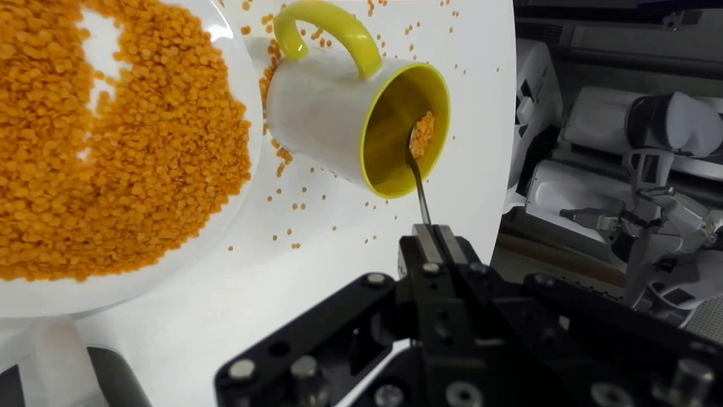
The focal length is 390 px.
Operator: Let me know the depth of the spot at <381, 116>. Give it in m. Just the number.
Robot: 0.285
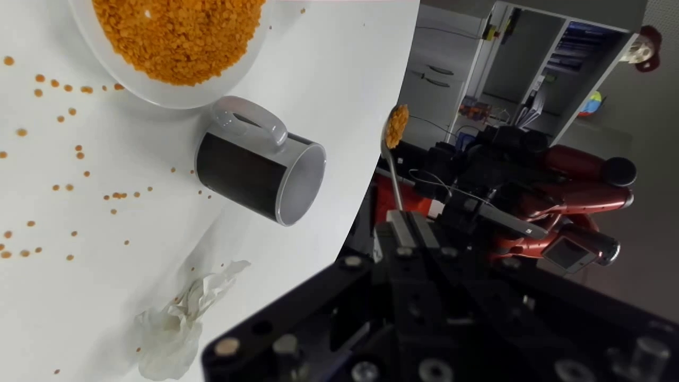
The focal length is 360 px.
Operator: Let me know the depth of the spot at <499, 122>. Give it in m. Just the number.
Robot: 2.672
